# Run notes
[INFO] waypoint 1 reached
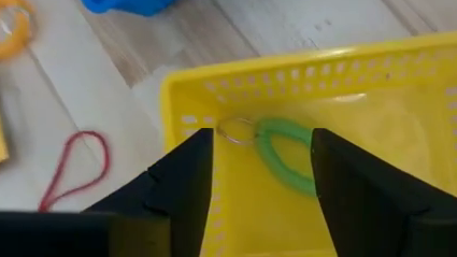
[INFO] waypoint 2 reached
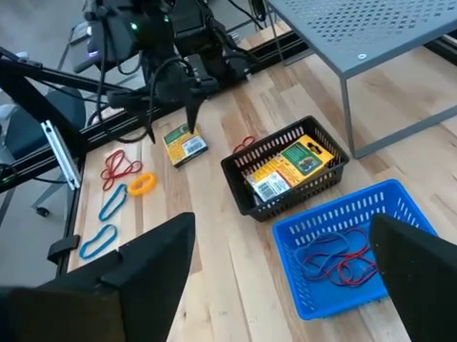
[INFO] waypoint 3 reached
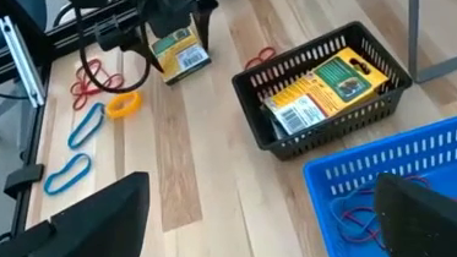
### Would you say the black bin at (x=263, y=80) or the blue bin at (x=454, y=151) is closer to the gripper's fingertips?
The blue bin.

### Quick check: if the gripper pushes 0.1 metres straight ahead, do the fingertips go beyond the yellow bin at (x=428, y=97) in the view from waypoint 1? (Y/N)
Y.

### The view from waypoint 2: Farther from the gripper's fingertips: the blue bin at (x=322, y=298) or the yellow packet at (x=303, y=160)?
The yellow packet.

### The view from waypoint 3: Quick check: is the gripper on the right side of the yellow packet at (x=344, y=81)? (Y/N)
N.

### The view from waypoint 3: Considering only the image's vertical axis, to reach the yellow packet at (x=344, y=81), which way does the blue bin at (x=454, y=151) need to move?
Up.

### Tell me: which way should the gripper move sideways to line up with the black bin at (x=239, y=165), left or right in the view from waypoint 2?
Left.

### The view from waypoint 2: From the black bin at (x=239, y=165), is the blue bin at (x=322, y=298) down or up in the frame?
Down.

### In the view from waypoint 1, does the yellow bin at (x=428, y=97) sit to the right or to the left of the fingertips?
Right.

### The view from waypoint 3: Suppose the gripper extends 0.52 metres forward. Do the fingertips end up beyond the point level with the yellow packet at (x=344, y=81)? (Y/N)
Y.

